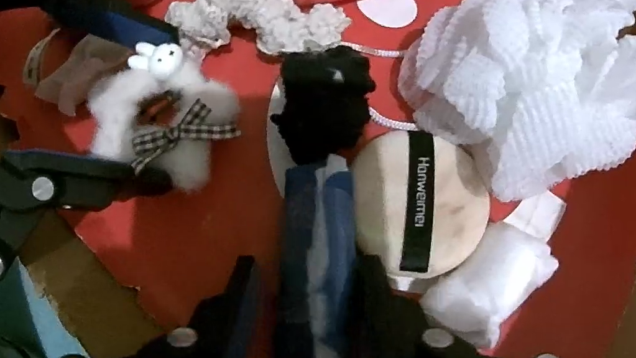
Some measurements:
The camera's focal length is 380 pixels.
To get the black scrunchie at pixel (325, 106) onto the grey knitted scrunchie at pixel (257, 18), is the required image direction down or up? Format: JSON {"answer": "up"}
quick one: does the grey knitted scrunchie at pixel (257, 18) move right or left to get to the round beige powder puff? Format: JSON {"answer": "right"}
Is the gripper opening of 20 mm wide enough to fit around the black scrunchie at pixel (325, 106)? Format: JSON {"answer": false}
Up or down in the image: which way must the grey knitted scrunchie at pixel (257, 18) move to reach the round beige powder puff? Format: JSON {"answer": "down"}
